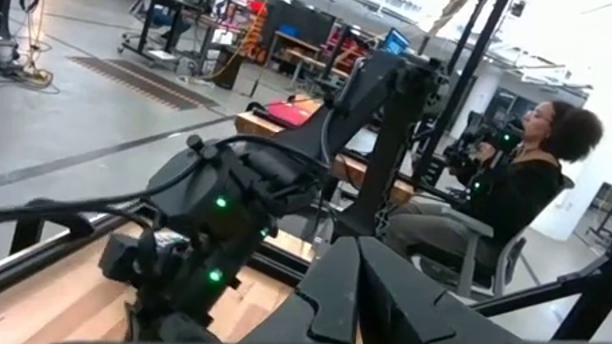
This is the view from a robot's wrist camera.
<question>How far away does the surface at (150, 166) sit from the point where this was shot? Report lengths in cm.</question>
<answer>311.4</answer>
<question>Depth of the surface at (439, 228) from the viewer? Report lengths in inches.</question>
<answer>72.3</answer>
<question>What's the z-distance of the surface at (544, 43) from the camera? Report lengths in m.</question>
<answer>4.457</answer>
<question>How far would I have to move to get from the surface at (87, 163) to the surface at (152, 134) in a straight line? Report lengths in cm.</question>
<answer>92.8</answer>
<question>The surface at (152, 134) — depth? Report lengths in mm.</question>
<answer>3682</answer>
